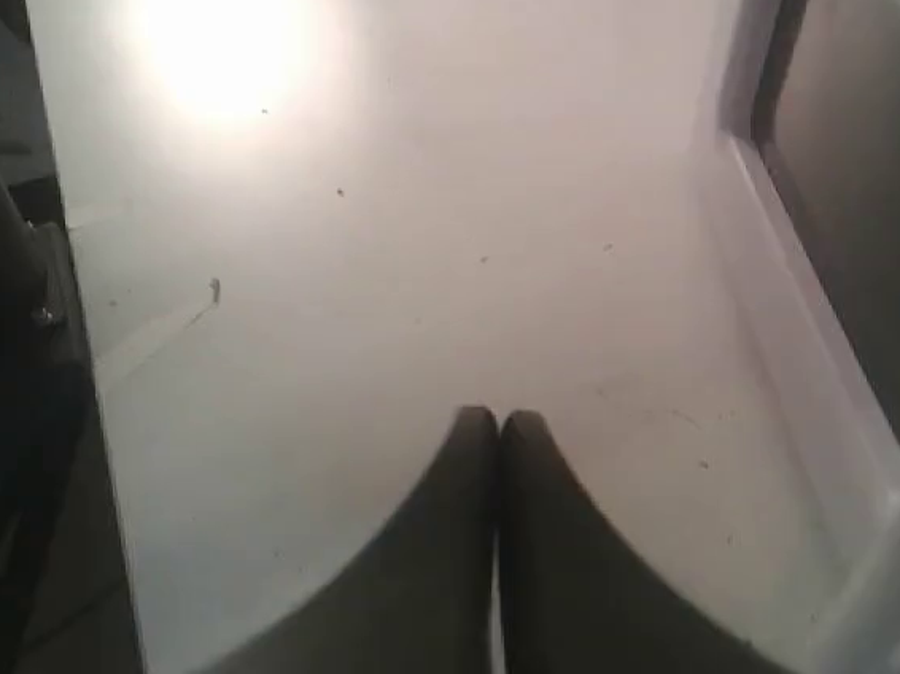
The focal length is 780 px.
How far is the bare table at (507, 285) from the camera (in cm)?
45.5
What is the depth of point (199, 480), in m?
0.372
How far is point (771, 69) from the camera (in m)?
0.448
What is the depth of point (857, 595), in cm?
32.7
